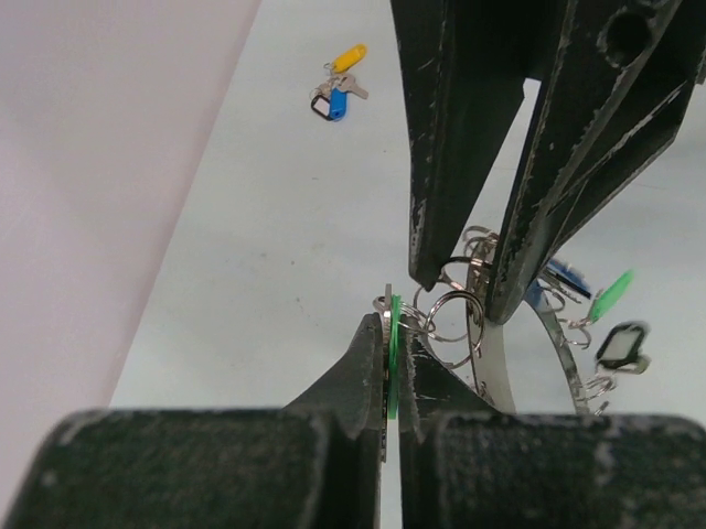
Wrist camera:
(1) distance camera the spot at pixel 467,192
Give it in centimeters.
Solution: 14.4 centimeters.
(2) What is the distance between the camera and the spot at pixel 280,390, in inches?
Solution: 21.1 inches.
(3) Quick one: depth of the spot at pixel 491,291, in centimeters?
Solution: 12.9 centimeters.
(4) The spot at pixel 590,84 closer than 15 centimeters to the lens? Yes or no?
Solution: Yes.
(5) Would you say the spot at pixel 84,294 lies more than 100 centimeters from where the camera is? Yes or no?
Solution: No.
